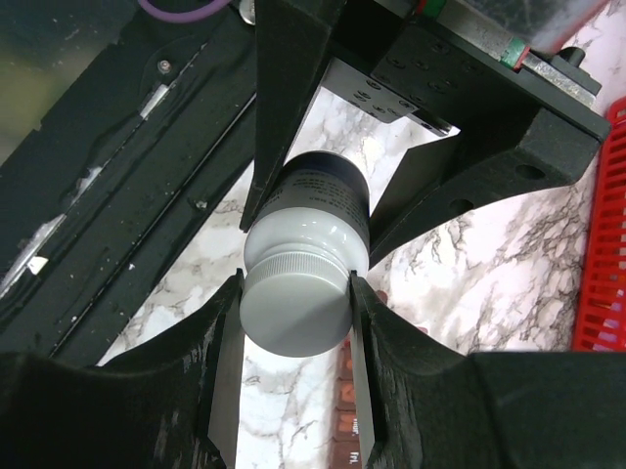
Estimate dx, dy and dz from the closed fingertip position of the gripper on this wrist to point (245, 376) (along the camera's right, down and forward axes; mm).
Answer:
(-59, 112, 211)

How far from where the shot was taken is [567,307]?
442mm

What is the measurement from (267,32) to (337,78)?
66 millimetres

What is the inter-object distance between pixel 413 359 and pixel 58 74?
15.25 inches

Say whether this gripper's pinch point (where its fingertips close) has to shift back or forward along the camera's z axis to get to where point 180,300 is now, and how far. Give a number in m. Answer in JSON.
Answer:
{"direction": "forward", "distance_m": 0.200}

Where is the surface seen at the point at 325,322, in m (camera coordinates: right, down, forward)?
(0.003, 0.029, 0.131)

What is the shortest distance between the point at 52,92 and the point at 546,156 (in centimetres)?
38.1

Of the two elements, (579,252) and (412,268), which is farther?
(579,252)

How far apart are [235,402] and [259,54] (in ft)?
0.34

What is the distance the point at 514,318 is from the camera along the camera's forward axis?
42.6 centimetres

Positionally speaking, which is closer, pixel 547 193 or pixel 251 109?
pixel 251 109

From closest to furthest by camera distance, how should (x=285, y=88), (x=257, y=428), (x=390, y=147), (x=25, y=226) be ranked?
1. (x=285, y=88)
2. (x=25, y=226)
3. (x=257, y=428)
4. (x=390, y=147)

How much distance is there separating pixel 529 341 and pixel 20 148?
0.54 metres

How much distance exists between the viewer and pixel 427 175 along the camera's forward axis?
143 mm

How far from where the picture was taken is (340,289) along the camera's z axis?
0.12m

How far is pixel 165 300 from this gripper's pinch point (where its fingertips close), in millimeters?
239

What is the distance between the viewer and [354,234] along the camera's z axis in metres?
0.15

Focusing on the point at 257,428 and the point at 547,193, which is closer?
the point at 257,428

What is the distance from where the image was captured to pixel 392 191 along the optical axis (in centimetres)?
17.7

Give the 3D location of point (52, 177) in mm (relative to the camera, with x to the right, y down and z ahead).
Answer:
(-226, -51, 326)

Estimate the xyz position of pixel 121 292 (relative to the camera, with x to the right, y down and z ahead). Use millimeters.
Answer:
(-173, 50, 341)

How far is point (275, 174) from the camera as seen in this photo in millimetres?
154

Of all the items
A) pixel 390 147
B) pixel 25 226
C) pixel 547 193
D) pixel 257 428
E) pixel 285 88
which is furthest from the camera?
pixel 547 193

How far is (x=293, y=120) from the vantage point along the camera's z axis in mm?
131

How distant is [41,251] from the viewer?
12.77 inches

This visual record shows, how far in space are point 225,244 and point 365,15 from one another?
0.887 feet

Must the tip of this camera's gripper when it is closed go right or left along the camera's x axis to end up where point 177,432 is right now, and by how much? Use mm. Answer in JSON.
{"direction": "left", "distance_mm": 17}
